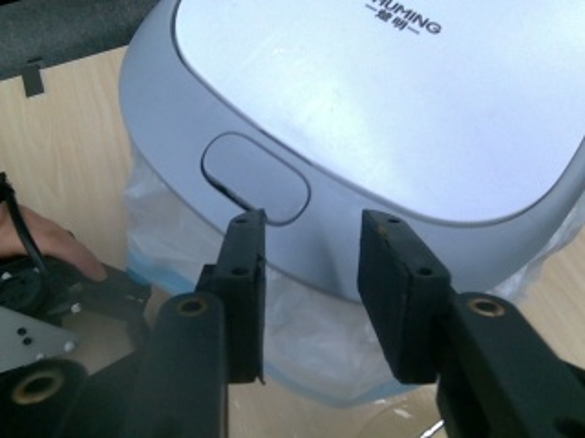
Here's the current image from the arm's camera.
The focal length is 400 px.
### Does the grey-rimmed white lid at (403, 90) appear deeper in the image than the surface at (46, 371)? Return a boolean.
true

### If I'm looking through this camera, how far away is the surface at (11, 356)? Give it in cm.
23.4 cm

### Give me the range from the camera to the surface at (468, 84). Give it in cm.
15.3 cm

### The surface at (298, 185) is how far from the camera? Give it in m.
0.137 m

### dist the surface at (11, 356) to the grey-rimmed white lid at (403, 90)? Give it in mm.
263 mm

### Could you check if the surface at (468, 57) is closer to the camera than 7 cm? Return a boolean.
false

